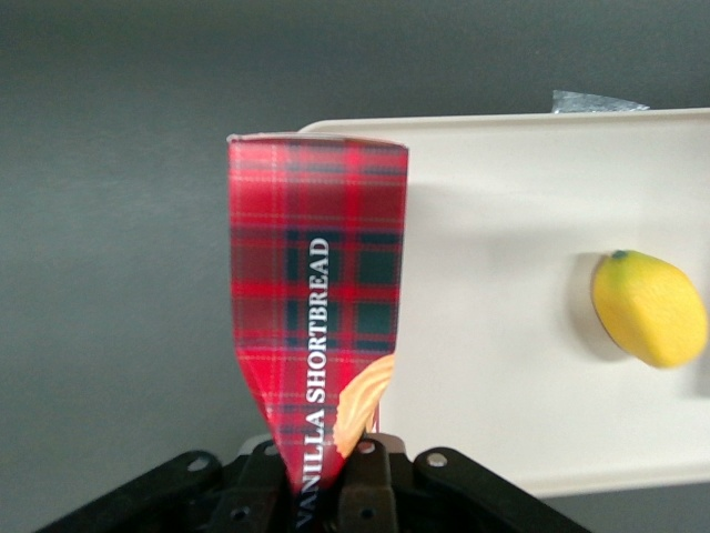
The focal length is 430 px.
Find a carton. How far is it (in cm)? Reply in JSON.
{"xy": [328, 472], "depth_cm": 10.5}
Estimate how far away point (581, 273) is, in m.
0.299
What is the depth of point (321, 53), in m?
0.264
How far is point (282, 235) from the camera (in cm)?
9.7
